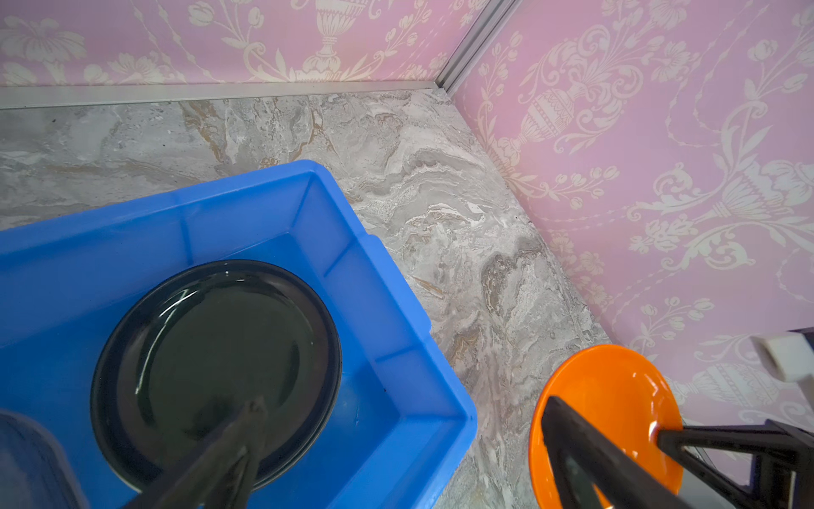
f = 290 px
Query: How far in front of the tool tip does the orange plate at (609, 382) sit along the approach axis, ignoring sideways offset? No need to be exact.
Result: Around 11 centimeters to go.
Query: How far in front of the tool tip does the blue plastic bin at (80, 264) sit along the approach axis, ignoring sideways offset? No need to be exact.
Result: Around 8 centimeters to go.
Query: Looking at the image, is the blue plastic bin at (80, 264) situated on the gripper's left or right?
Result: Pretty sure it's left.
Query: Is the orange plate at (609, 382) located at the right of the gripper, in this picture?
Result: Yes
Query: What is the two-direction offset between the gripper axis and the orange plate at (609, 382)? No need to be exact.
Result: Shift 18 centimeters to the right and 12 centimeters down.
